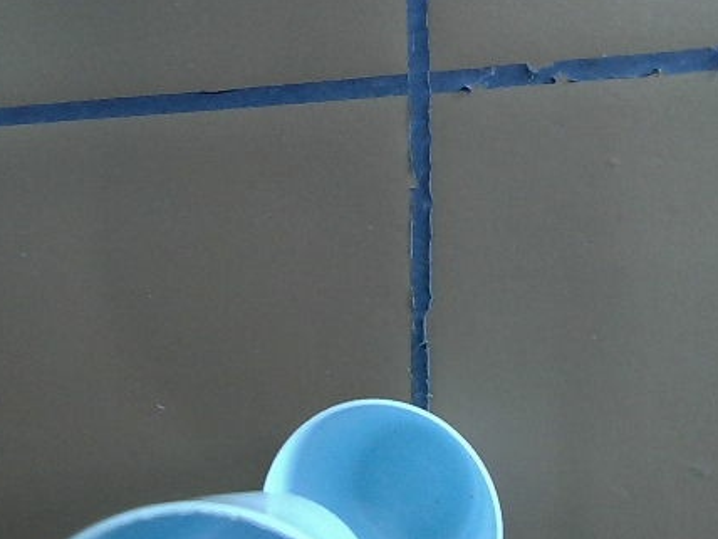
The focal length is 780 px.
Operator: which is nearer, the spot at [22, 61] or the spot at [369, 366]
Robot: spot at [369, 366]
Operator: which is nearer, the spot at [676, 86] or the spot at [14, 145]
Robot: spot at [676, 86]
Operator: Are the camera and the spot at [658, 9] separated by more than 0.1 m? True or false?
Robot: true
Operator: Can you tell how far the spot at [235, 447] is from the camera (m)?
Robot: 0.347
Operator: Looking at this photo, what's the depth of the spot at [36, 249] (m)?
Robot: 0.379
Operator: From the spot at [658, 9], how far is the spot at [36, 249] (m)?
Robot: 0.307
